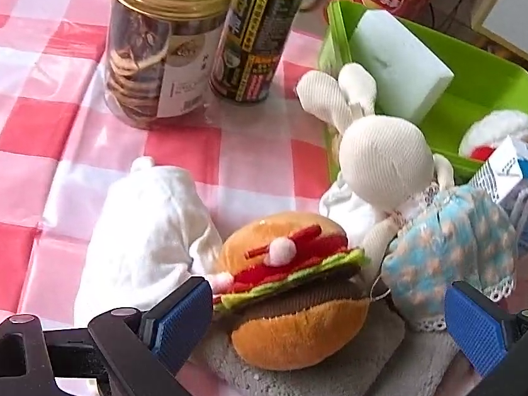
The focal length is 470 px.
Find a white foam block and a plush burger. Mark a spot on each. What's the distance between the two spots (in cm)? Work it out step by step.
White foam block: pixel (411, 77), depth ≈ 40.6 cm
Plush burger: pixel (289, 301), depth ≈ 19.7 cm
Offset across the image ≈ 16.8 cm
Depth offset = 40.6 − 19.7 = 20.9 cm
Distance = √(offset across the image² + depth offset²) = √(16.8² + 20.9²) = 26.8 cm
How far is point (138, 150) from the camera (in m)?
0.305
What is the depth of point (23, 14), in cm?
34.6
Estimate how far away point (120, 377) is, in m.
0.071
